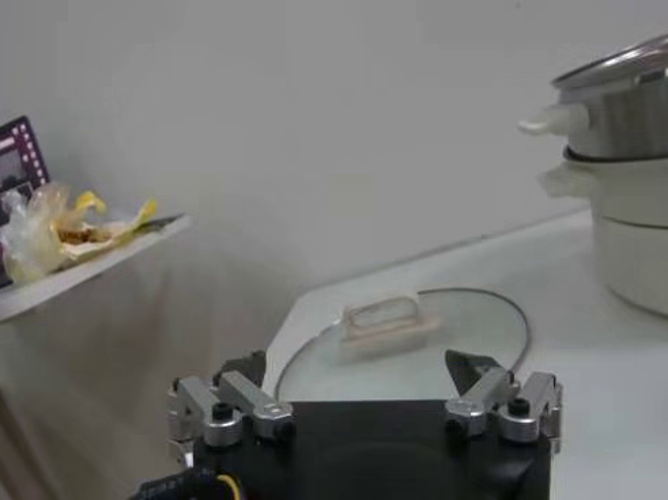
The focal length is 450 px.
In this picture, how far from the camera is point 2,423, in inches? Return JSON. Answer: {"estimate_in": 45}
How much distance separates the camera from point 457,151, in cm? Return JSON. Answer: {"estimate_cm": 73}
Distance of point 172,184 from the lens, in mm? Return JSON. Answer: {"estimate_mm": 849}
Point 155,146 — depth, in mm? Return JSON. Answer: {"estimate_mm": 831}
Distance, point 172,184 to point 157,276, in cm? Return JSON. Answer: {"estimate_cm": 20}
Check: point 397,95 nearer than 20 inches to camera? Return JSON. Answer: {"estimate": false}
